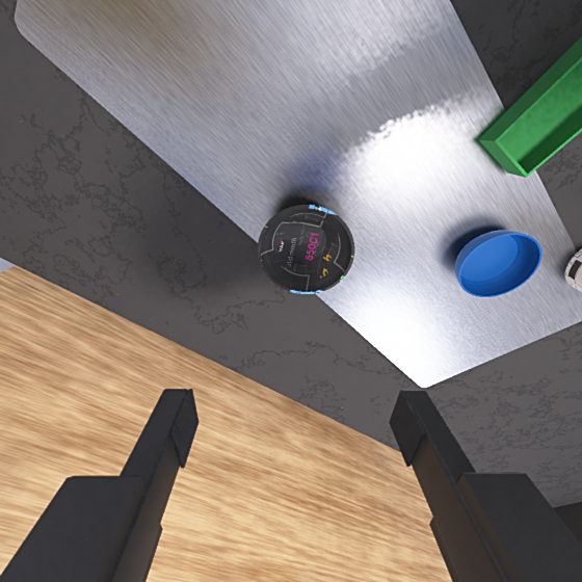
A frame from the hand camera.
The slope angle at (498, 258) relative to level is 0°.
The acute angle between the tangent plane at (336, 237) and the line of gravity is 41°.
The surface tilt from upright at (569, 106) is 90°.
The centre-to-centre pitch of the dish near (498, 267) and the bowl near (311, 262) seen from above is 19cm.
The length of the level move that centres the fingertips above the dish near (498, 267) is 19cm.
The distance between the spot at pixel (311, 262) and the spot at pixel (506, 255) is 21cm.
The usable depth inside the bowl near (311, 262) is 3cm.
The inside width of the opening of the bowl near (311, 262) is 9cm.
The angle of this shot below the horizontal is 56°.
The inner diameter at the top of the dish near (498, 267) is 7cm.
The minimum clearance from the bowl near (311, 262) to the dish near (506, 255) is 11cm.
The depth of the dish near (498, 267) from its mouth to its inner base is 2cm.
